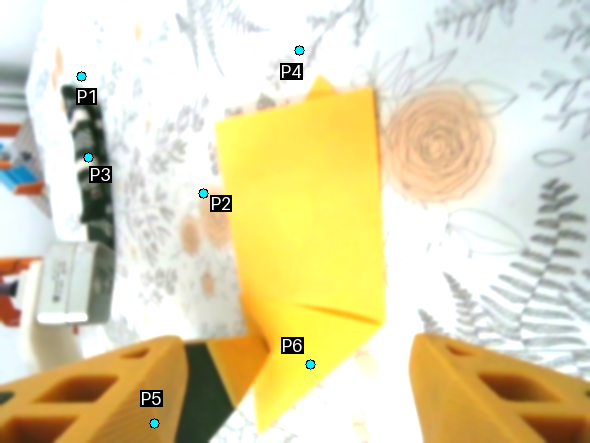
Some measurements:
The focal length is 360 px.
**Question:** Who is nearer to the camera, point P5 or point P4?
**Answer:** Point P5 is in front.

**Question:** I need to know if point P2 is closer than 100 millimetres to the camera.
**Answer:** no

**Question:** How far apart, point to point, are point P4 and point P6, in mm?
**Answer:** Around 154 millimetres.

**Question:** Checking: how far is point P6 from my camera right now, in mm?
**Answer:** It's about 188 millimetres away.

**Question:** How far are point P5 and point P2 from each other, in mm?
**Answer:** About 179 millimetres.

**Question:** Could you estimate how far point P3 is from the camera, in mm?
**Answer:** It's about 364 millimetres away.

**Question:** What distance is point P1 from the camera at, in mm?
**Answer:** The camera is 384 millimetres from point P1.

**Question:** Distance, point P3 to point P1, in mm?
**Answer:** ~94 millimetres

